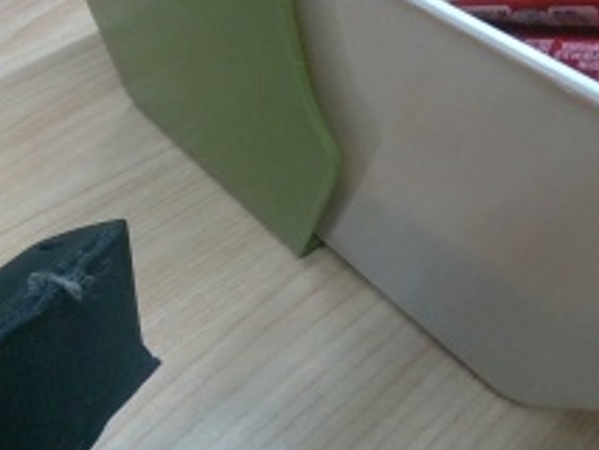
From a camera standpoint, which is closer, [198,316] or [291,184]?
[291,184]

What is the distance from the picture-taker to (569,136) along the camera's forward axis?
0.252 feet

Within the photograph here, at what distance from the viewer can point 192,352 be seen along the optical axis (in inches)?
7.61

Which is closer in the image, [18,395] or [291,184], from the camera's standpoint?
[18,395]

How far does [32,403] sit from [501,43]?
72 millimetres

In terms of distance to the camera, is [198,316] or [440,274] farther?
[198,316]

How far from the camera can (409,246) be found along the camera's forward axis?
0.150 meters

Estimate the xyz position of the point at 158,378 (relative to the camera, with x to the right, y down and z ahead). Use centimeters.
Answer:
(-4.2, 4.6, 19.0)

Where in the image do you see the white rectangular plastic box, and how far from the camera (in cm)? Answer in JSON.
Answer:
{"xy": [510, 192], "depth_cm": 9.4}

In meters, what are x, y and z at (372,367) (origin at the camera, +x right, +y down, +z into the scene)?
(0.022, 0.042, 0.181)

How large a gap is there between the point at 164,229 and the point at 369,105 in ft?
0.403

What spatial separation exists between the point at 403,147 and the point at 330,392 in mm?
89

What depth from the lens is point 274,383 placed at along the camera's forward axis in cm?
18.3

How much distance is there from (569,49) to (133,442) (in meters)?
0.167

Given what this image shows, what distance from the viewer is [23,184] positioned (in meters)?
0.251

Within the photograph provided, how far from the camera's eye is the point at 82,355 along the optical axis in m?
0.080

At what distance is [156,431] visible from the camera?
0.589 ft

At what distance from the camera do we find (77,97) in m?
0.281
